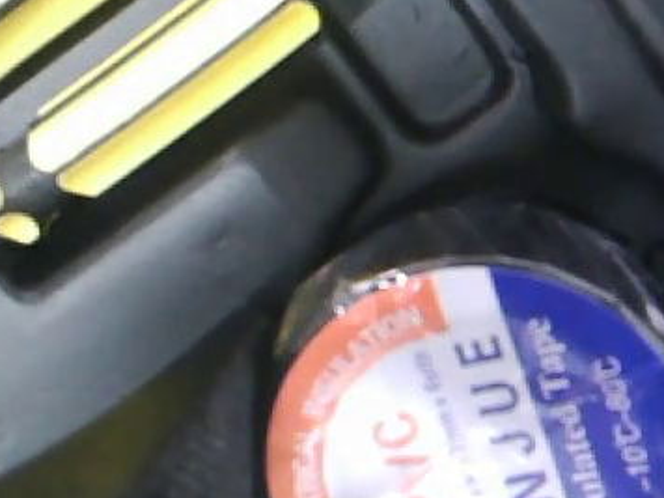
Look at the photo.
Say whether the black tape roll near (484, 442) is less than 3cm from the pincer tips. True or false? True.
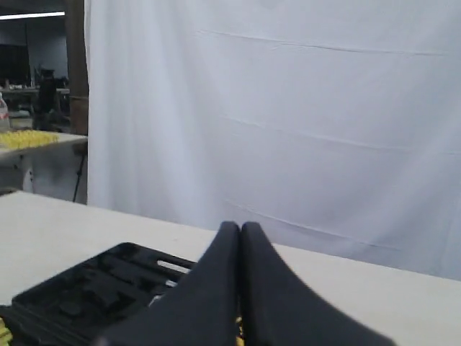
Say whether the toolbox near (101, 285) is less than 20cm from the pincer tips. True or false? False.
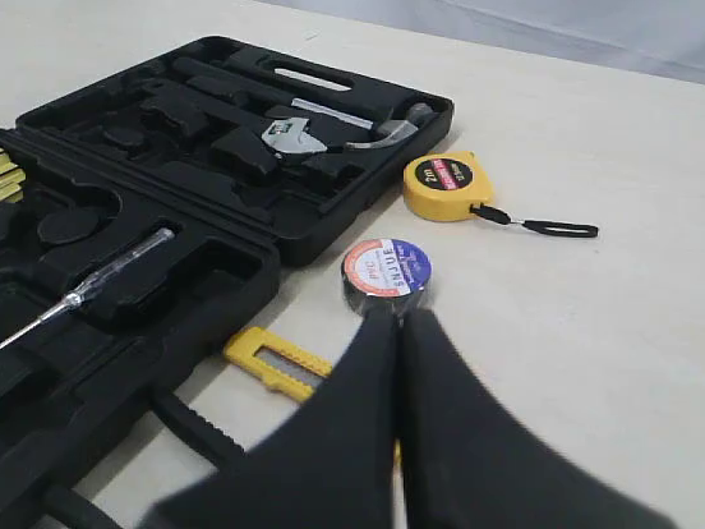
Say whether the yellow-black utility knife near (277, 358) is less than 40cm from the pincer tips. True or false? True.
